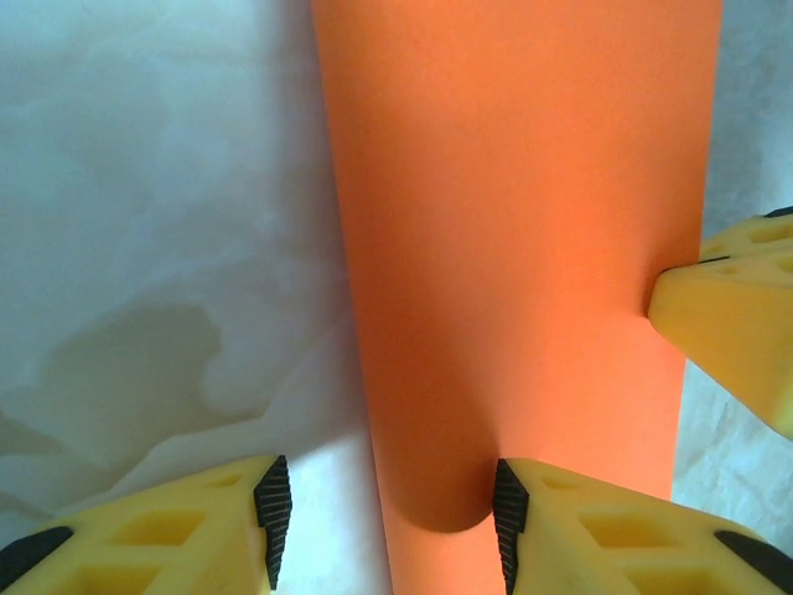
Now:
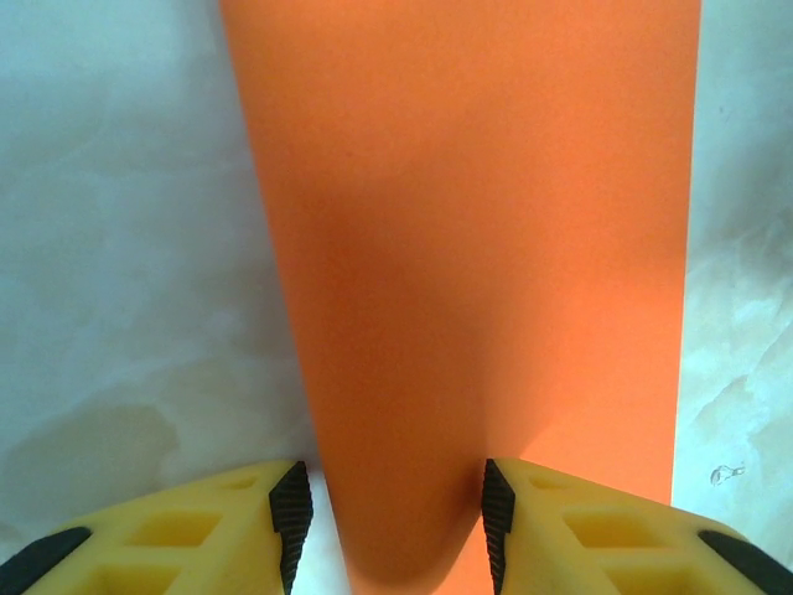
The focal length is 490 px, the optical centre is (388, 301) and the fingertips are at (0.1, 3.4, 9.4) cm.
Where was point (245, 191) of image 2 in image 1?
[298, 95]
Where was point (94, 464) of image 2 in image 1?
[139, 367]
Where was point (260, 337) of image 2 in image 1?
[305, 238]
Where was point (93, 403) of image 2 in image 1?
[141, 300]
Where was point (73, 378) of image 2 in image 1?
[124, 272]
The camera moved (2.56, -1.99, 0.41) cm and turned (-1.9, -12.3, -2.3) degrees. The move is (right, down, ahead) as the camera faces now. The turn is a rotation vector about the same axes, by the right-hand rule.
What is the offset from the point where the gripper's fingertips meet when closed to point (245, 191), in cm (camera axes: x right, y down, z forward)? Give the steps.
Same point in image 1: (298, 95)
Lens distortion: small
Without the rotation = (298, 95) rotated by (1.9, 12.3, 2.3) degrees = (412, 77)
Disparity in x = 412 − 245 = 167 px
Pixels from centre = 412 − 388 = 24 px
Depth = (focal length × move right − pixels from centre × move ahead) ÷ disparity = (490 × 2.56 − 24 × 0.41) ÷ 167 = (1254.4 − 9.84) ÷ 167 = 1244.56 ÷ 167 = 7.5 cm
Right of the camera = (x − centre x) × depth ÷ focal length = (245 − 388) × 7.5 ÷ 490 = -2.2 cm
Down from the camera = (y − centre y) × depth ÷ focal length = (191 − 301) × 7.5 ÷ 490 = -1.7 cm
From the fingertips = (right, down, depth) − fingertips = (-2.2, -1.7, 7.5) − (0.1, 3.4, 9.4) = (-2.3, -5.1, -1.9) cm
Between the fingers? no
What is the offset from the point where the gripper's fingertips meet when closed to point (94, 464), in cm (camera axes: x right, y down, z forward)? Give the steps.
Same point in image 1: (139, 367)
Lens distortion: small
Without the rotation = (139, 367) rotated by (1.9, 12.3, 2.3) degrees = (259, 339)
Disparity in x = 259 − 94 = 165 px
Pixels from centre = 259 − 388 = -129 px
Depth = (focal length × move right − pixels from centre × move ahead) ÷ disparity = (490 × 2.56 − (-129) × 0.41) ÷ 165 = (1254.4 − (-52.89)) ÷ 165 = 1307.29 ÷ 165 = 7.9 cm
Right of the camera = (x − centre x) × depth ÷ focal length = (94 − 388) × 7.9 ÷ 490 = -4.7 cm
Down from the camera = (y − centre y) × depth ÷ focal length = (464 − 301) × 7.9 ÷ 490 = 2.6 cm
From the fingertips = (right, down, depth) − fingertips = (-4.7, 2.6, 7.9) − (0.1, 3.4, 9.4) = (-4.8, -0.8, -1.5) cm
Between the fingers? maybe
